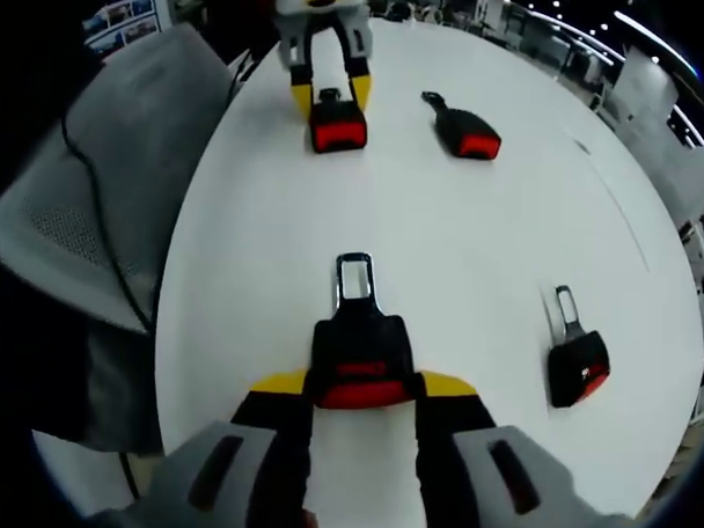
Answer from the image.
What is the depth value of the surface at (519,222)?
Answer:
approx. 17.2 centimetres
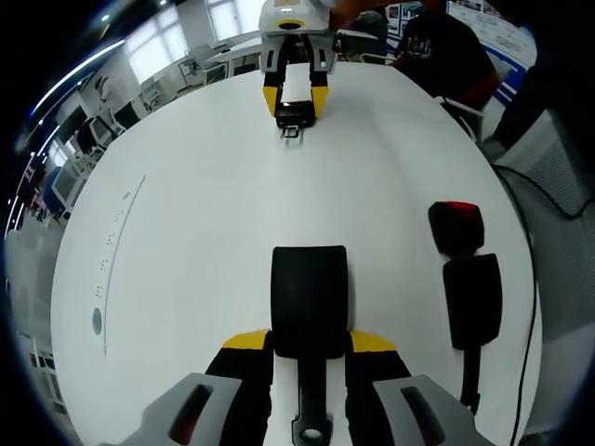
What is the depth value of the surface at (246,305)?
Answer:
approx. 14.3 centimetres
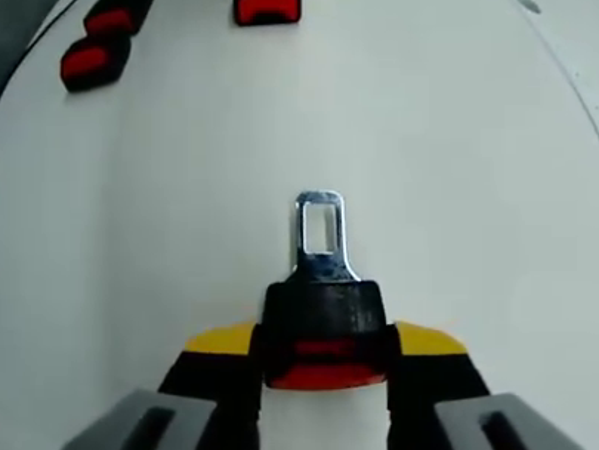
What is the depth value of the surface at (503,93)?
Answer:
approx. 18.0 centimetres
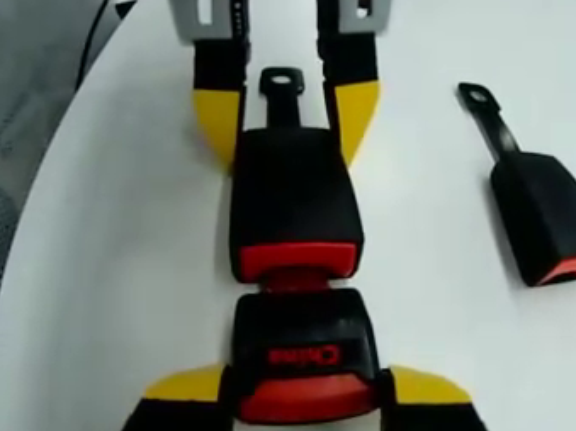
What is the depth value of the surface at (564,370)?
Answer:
approx. 12.0 centimetres
